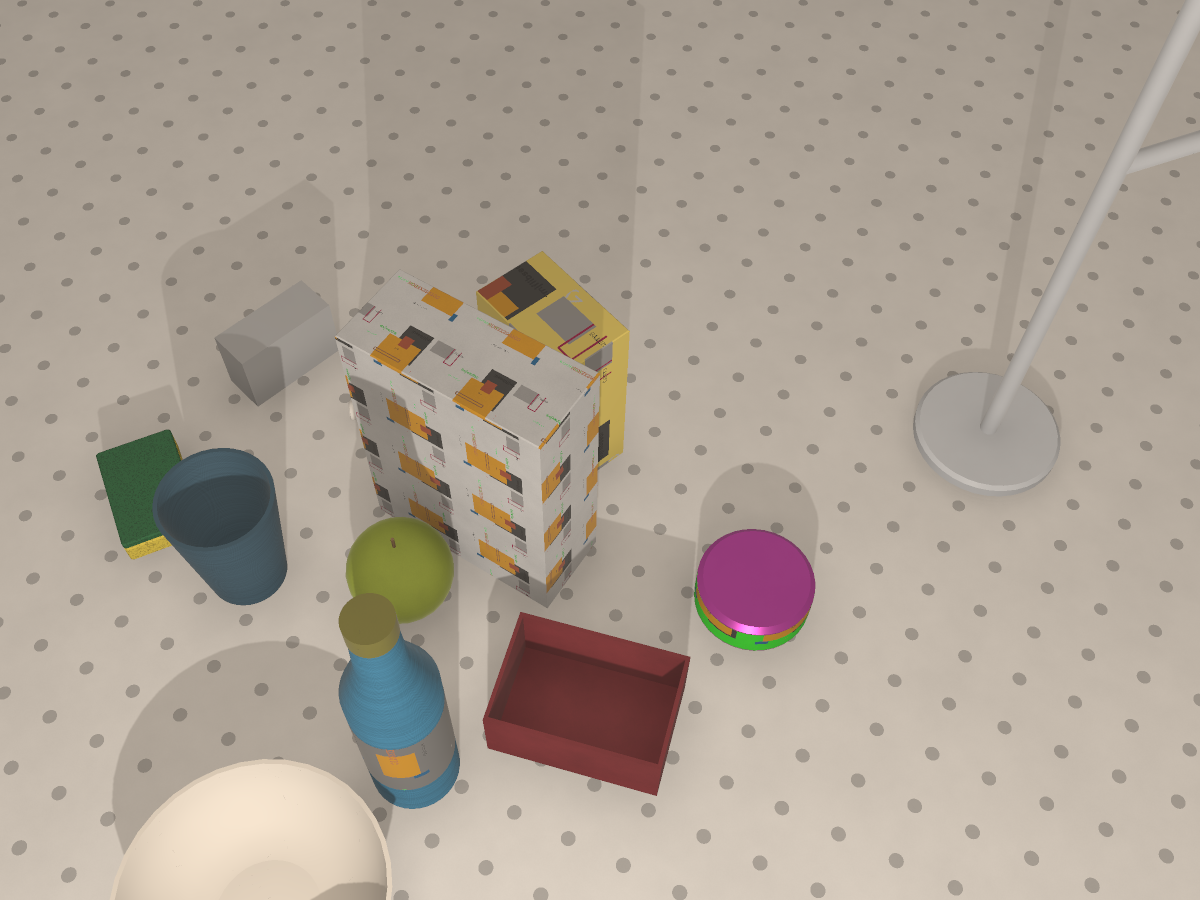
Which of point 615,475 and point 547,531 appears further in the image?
point 615,475

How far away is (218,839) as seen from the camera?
2.627 feet

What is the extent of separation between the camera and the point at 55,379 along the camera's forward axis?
101.5 cm

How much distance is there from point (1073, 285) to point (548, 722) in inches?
23.83

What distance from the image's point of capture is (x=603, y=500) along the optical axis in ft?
3.149

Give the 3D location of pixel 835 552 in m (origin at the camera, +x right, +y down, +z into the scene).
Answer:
(0.178, 0.078, 0.938)

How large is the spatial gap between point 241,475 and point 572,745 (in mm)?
301

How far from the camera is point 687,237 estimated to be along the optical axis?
111.1cm

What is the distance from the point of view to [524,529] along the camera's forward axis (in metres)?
0.826

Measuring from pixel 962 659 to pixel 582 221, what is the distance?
0.506 m

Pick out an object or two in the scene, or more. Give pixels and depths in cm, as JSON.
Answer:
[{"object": "cup", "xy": [220, 515], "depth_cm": 90.3}, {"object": "bottle", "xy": [396, 706], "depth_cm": 69.8}]

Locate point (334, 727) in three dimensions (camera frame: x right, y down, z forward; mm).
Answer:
(-184, 192, 857)

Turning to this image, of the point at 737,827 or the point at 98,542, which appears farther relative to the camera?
the point at 98,542

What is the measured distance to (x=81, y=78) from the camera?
1213 mm

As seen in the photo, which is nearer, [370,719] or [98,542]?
[370,719]

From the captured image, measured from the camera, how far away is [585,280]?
1081 mm

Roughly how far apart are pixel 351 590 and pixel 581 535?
16.7 cm

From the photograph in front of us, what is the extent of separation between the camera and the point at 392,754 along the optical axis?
73.7cm
